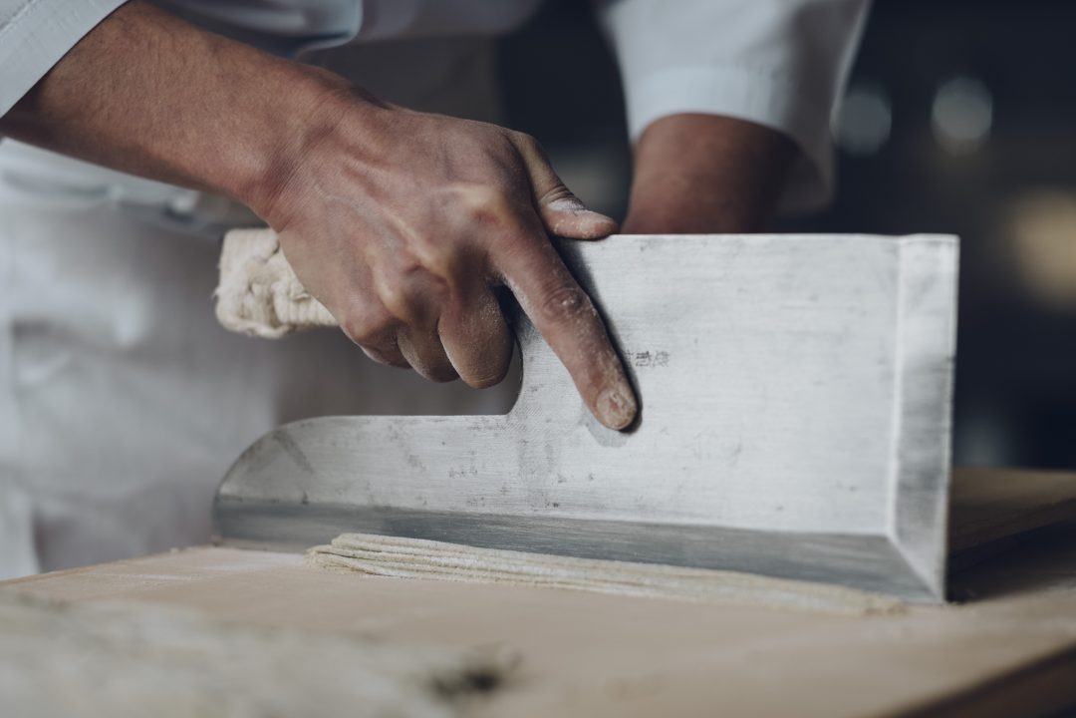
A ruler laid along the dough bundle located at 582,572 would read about 23.5 centimeters.
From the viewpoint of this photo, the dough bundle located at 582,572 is 66.1 centimeters away.
